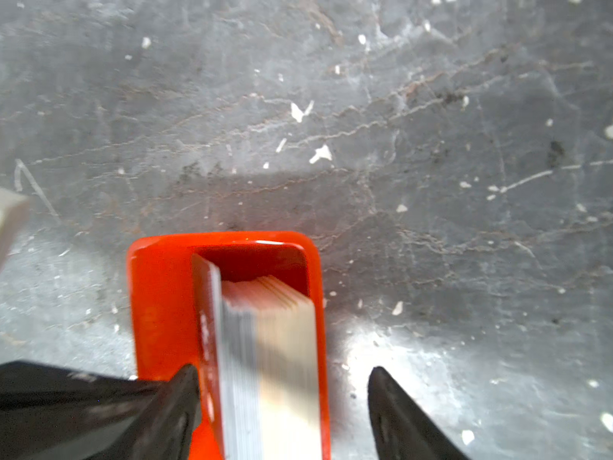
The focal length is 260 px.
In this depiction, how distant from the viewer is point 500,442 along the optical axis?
12.3cm

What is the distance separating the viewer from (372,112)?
0.413 feet

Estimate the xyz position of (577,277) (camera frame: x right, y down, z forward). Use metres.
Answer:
(0.107, 0.018, 0.113)

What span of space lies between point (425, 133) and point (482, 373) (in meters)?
0.105

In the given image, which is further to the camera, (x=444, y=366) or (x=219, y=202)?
(x=219, y=202)

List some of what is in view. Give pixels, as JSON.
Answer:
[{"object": "credit cards", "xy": [273, 350]}]

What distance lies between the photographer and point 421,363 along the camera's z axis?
0.129 m

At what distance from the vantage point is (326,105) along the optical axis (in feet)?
0.429

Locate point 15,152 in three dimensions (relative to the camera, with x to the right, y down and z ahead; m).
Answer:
(-0.244, -0.061, 0.193)

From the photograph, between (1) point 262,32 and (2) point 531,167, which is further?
(1) point 262,32

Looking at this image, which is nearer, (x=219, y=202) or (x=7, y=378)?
(x=7, y=378)

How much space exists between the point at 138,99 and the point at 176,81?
3.1 centimetres

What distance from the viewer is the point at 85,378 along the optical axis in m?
0.100

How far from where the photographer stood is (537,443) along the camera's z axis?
0.393 ft

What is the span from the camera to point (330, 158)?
13.2 cm

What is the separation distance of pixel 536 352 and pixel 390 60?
13.4cm

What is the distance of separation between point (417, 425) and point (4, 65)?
0.349 metres

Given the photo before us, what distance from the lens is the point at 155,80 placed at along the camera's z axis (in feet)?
0.507
